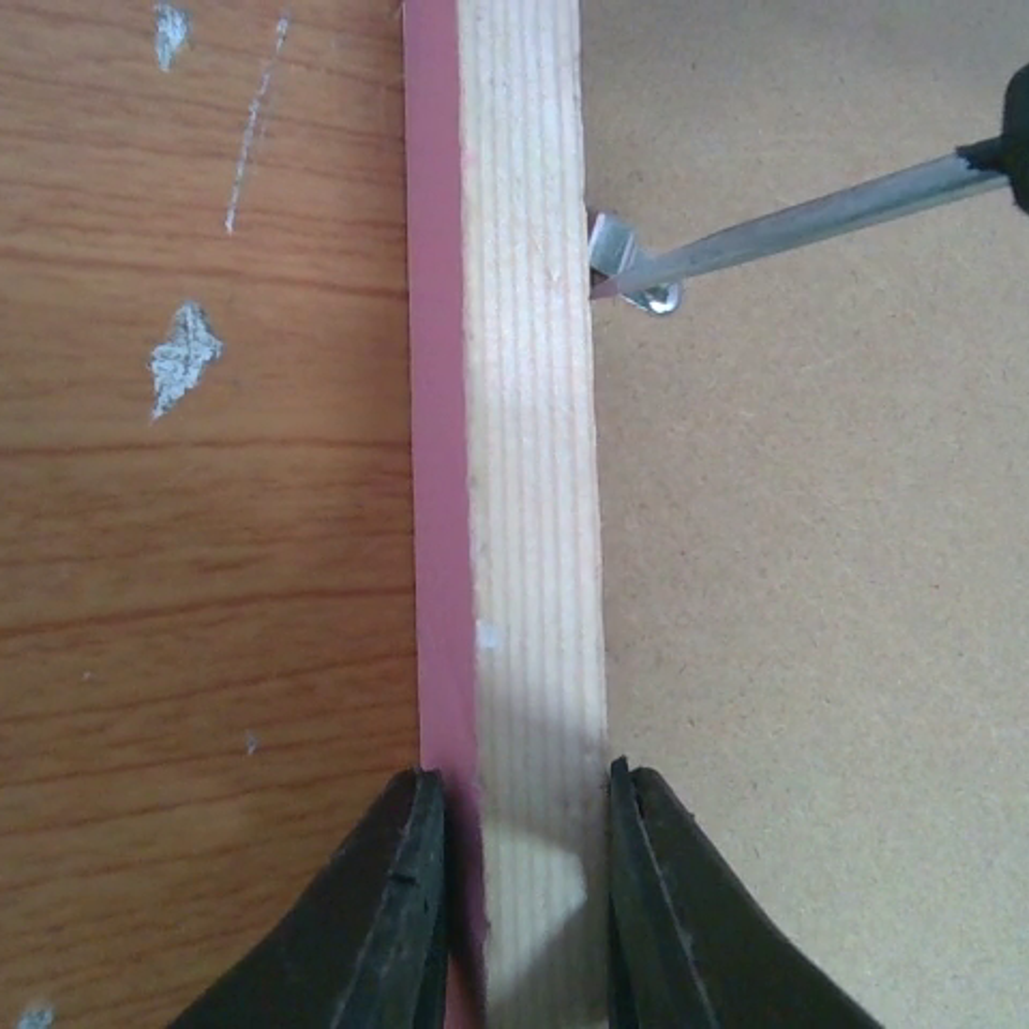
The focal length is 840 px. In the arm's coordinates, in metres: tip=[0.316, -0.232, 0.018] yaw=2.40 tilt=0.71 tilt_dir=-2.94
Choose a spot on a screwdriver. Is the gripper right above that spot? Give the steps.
Screwdriver: at (819, 217)
Where the gripper would land: (523, 824)
Gap right in the picture ~ 0.018 m
Gap up in the picture ~ 0.063 m
Picture right, in the arm's axes = (cos(yaw), sin(yaw)) = (cos(2.40), sin(2.40)) = (-0.737, 0.675)
Picture up, in the arm's axes = (-sin(yaw), cos(yaw)) = (-0.675, -0.737)
Move = gap right * picture right + gap up * picture up = 0.018 * (-0.737, 0.675) + 0.063 * (-0.675, -0.737) = (-0.056, -0.034) m
Target = tip + move = (0.316, -0.232) + (-0.056, -0.034) = (0.260, -0.266) m
Distance to move = sqrt((-0.056)**2 + (-0.034)**2) = 0.066 m
Lined up (within 0.02 m)? 0.066 >= 0.02, so no
